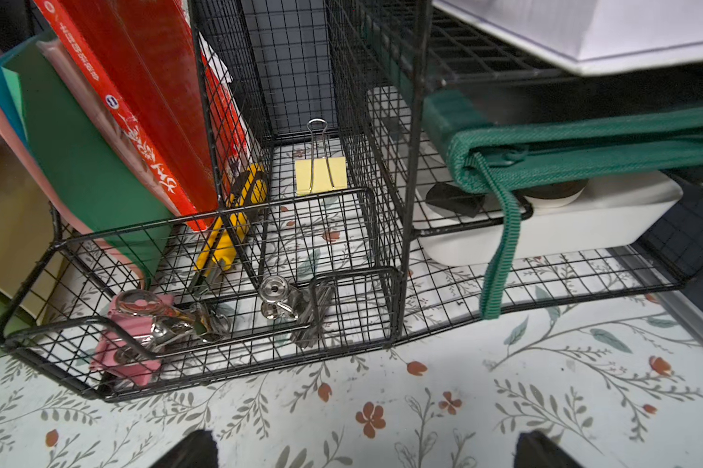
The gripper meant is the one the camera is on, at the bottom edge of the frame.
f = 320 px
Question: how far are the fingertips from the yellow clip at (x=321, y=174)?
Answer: 26.3 centimetres

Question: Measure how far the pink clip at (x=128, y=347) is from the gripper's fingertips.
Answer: 16.2 centimetres

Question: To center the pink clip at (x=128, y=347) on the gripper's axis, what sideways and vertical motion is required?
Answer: 13.9 centimetres to the left; 3.1 centimetres down

